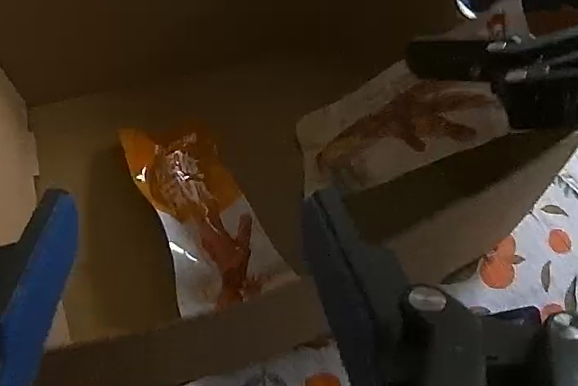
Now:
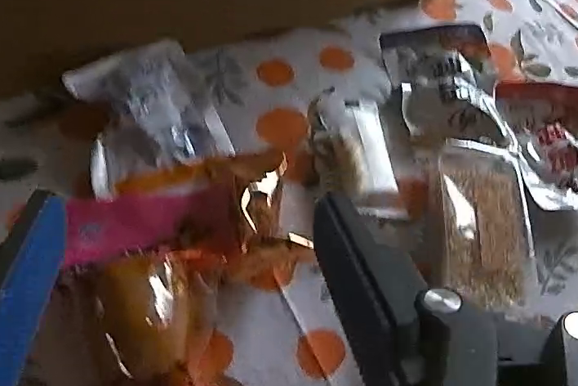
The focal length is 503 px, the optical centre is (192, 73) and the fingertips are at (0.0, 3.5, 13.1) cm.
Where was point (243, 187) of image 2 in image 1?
out of view
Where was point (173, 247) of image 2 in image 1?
out of view
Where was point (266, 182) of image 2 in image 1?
out of view
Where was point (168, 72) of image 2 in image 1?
out of view
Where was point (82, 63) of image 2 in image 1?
out of view
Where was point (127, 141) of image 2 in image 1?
out of view
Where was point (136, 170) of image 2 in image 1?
out of view
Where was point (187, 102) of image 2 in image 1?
out of view
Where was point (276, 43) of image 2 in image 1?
[325, 350]
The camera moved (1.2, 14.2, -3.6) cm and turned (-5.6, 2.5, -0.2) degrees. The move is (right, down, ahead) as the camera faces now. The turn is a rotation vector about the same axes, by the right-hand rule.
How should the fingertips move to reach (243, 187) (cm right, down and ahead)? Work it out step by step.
Same point in image 1: out of view, so can't triangulate
Depth ≈ 20.2 cm
Right of the camera = (x - centre x) · depth / focal length = (243 - 192) · 20.2 / 503 = 2.0 cm
Down from the camera = (y - centre y) · depth / focal length = (187 - 73) · 20.2 / 503 = 4.6 cm
From the fingertips = (right, down, depth) - fingertips = (2.0, 4.6, 20.2) - (0.0, 3.5, 13.1) = (2.0, 1.1, 7.1) cm
Between the fingers? no
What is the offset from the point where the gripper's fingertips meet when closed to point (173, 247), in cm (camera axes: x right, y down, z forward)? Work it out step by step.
Same point in image 1: out of view, so can't triangulate
Depth ≈ 19.5 cm
Right of the camera ≈ -0.8 cm
Down from the camera ≈ 7.0 cm
From the fingertips = (right, down, depth) - fingertips = (-0.8, 7.0, 19.5) - (0.0, 3.5, 13.1) = (-0.8, 3.5, 6.4) cm
Between the fingers? no
